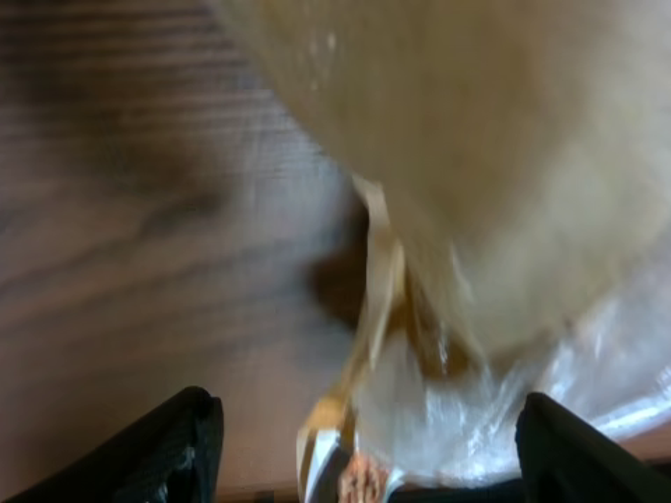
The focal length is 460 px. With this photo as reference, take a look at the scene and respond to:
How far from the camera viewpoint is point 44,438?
0.587ft

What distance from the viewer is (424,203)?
0.096 m

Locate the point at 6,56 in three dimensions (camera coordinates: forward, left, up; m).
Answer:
(0.080, 0.055, 0.033)

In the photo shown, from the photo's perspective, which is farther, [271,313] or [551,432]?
[271,313]

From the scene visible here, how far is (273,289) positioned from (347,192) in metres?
0.038

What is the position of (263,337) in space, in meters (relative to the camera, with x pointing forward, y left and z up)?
(0.139, 0.021, -0.026)

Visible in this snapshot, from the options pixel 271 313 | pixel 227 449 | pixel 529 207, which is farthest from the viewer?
pixel 227 449

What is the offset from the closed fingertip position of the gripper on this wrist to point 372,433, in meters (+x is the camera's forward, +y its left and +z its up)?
(0.033, -0.005, -0.018)

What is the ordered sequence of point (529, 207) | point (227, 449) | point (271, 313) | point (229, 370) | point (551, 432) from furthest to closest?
point (227, 449), point (229, 370), point (271, 313), point (529, 207), point (551, 432)

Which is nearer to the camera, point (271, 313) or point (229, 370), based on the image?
point (271, 313)

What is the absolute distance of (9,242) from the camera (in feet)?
0.358

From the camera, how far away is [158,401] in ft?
0.536

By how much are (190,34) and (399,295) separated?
0.070 metres

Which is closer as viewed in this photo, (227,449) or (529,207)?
(529,207)

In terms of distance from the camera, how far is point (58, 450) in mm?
187

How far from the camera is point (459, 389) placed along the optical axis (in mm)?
122

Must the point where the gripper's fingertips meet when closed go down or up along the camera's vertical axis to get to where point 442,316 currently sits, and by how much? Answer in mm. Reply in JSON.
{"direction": "up", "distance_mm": 18}

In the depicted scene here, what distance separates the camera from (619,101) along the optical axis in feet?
0.276

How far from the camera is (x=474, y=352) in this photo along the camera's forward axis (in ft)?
0.382

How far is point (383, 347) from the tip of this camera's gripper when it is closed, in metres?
0.025

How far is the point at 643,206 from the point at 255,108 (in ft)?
0.294

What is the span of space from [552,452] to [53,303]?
0.124 meters

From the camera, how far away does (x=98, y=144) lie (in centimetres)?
9.2

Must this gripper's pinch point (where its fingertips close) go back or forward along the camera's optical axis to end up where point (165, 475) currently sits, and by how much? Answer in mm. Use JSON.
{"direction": "back", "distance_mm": 17}

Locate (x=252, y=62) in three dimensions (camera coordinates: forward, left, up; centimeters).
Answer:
(8.2, 1.5, 3.4)

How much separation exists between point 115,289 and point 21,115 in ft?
0.162

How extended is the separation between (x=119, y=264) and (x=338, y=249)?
54 mm
